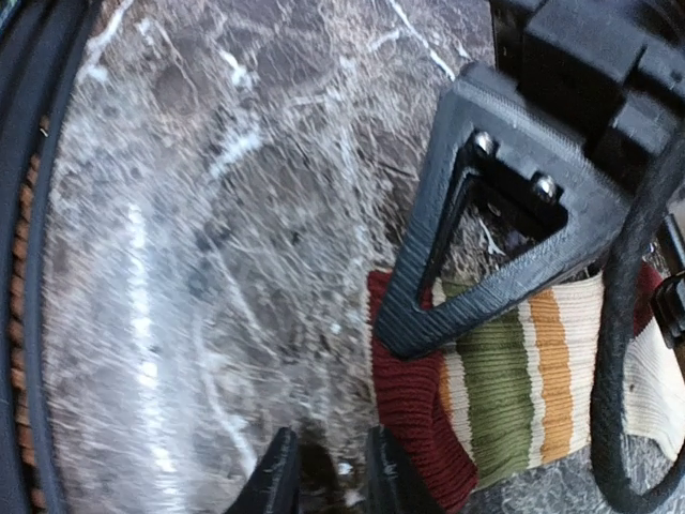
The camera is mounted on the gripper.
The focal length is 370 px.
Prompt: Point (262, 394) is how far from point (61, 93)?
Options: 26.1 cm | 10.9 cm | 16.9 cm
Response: 16.9 cm

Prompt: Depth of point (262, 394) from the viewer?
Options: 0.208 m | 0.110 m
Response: 0.110 m

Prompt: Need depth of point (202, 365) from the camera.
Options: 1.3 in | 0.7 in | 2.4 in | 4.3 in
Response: 4.3 in

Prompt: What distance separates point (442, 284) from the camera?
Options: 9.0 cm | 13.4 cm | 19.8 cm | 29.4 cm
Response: 13.4 cm

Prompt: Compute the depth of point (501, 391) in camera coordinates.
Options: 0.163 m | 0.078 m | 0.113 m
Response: 0.113 m

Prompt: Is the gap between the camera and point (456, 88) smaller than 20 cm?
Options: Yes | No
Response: Yes

